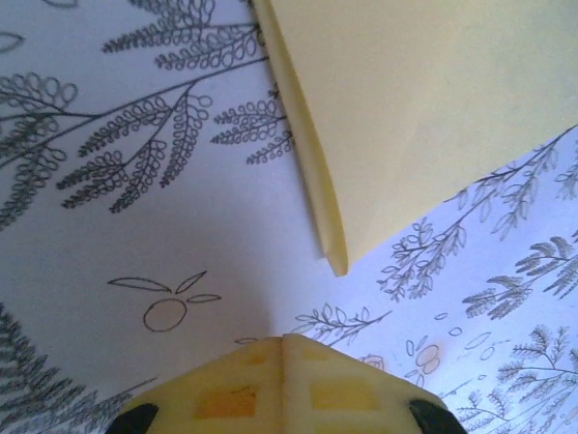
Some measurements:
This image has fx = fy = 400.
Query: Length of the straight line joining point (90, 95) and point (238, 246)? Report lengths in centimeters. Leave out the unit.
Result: 3.9
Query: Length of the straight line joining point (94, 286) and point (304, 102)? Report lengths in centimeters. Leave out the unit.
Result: 5.1
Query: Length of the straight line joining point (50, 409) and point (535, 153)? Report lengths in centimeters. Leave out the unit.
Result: 13.3
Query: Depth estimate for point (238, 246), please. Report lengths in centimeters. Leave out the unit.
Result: 8.2
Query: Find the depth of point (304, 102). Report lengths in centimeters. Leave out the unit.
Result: 7.6
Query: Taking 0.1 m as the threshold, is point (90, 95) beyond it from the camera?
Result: no
